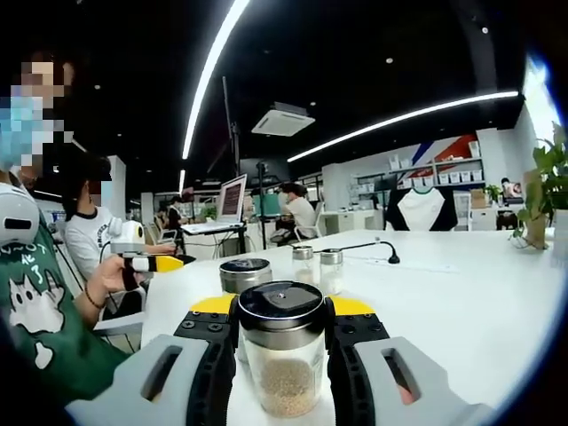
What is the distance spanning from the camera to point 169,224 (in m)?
3.278

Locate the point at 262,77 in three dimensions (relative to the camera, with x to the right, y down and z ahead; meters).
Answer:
(-0.265, -1.893, 2.119)

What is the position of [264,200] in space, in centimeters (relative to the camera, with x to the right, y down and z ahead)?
(-19.6, -15.0, 212.8)

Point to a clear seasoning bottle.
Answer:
(282,359)

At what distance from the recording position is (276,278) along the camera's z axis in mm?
464

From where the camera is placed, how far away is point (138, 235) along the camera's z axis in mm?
303

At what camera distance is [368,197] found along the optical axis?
5.012 m

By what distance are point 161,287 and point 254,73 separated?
263.3cm

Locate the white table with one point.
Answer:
[461, 302]

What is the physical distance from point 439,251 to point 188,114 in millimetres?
3564

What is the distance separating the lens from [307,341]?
89mm

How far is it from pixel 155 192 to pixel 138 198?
559mm

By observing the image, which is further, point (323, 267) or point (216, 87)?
point (216, 87)

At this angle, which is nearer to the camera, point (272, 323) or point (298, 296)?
point (272, 323)

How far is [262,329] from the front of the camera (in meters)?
0.088

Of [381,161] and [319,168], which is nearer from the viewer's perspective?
[381,161]

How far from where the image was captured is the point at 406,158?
13.545 feet

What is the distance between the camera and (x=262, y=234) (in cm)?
209.6

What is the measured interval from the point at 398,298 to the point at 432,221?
2.726 ft
